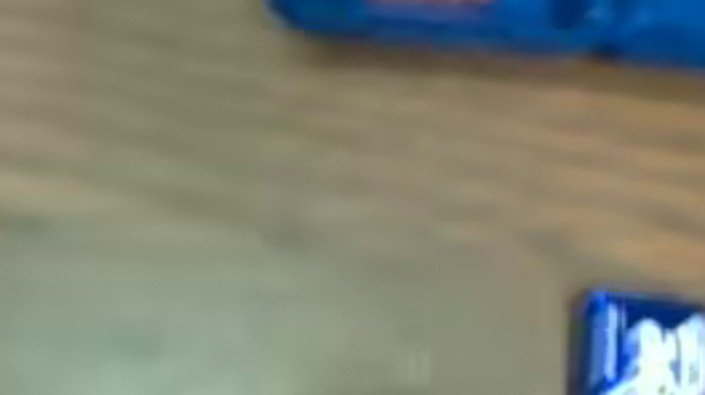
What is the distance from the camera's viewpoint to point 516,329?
26.9cm

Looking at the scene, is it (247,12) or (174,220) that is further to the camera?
(247,12)

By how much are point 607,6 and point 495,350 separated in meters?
0.108

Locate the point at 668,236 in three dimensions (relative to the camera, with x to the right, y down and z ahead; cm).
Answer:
(10.5, 1.3, 27.9)

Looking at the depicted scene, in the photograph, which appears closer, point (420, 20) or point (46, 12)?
point (420, 20)

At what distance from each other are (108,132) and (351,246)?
0.279 feet

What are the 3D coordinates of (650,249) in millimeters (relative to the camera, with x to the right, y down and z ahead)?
(98, 17, 278)

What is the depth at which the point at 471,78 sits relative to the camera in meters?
0.293

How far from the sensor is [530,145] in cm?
28.7

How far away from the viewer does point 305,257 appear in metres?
0.274

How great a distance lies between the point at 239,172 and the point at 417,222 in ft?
0.194

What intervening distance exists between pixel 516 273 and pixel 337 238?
0.191ft

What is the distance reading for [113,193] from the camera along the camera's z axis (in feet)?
0.911

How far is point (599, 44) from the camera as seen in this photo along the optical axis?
25.9 centimetres

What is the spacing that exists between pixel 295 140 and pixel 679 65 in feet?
0.406

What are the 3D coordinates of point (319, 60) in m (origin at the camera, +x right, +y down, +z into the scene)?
(-0.010, -0.044, 0.294)

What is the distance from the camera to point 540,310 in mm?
271

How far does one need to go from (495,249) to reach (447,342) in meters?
0.034

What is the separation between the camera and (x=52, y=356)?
0.262 m

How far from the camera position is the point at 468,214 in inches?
11.00
